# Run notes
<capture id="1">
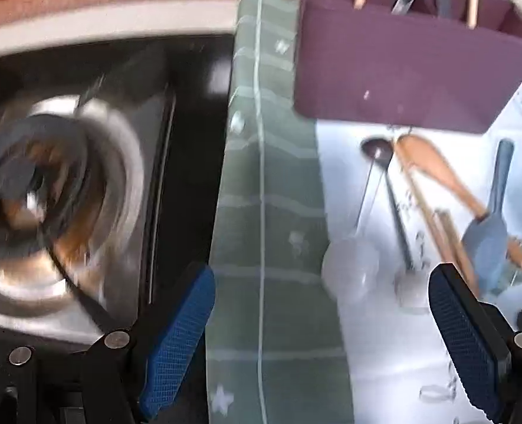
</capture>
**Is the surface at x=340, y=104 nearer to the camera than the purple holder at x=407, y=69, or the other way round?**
The purple holder at x=407, y=69 is in front.

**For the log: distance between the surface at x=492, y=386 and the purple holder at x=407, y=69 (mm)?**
approx 215 mm

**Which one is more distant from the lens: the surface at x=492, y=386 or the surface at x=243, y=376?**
The surface at x=243, y=376 is the farther one.

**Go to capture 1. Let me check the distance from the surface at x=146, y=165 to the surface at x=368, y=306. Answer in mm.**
172 mm or so.

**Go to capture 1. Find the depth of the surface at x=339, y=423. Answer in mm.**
Roughly 174 mm from the viewpoint.

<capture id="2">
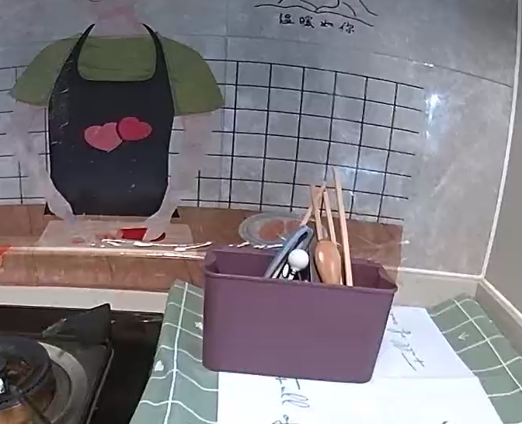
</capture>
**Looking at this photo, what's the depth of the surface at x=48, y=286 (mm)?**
Roughly 612 mm from the viewpoint.

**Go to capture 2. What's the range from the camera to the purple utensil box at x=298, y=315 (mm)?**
I'd say 446 mm.

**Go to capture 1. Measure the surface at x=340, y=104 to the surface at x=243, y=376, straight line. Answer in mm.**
The distance is about 195 mm.

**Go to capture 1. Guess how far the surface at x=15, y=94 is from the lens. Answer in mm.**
Close to 282 mm.

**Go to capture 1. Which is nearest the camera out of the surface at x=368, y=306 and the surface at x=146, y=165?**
The surface at x=368, y=306 is nearer the lens.

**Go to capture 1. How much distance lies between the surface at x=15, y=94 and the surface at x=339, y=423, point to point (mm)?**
The distance is about 375 mm.

